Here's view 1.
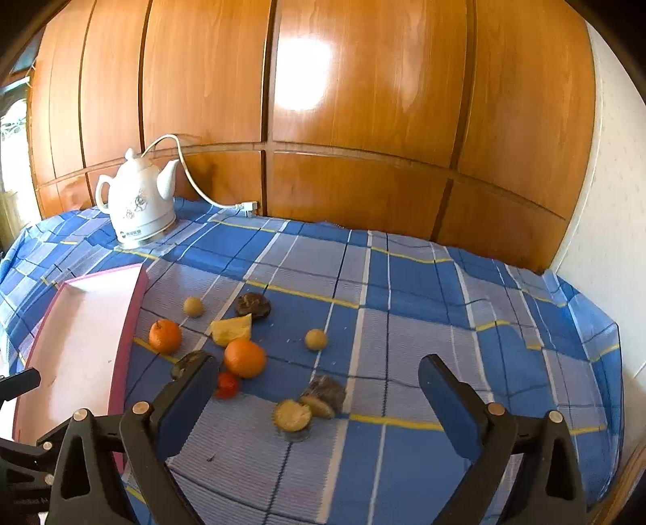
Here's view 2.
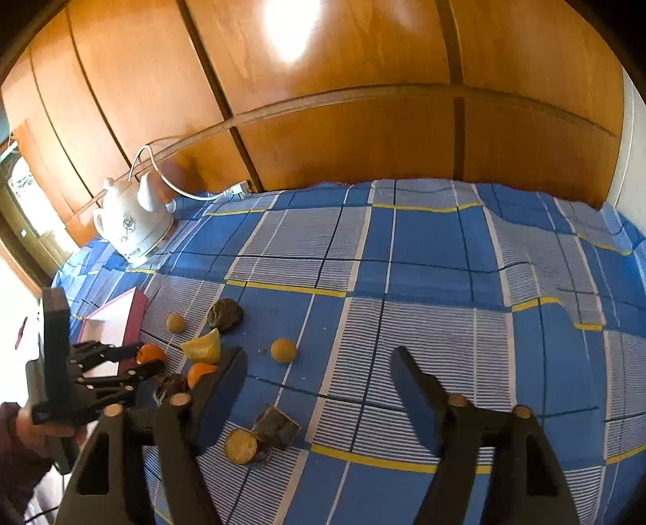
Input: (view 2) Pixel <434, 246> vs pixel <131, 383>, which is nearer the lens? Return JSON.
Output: {"answer": "pixel <131, 383>"}
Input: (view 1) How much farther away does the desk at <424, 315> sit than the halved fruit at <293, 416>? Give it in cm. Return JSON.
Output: {"answer_cm": 14.0}
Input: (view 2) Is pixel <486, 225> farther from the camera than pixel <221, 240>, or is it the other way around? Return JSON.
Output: {"answer": "pixel <221, 240>"}
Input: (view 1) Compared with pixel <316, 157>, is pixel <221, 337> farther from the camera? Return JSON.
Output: {"answer": false}
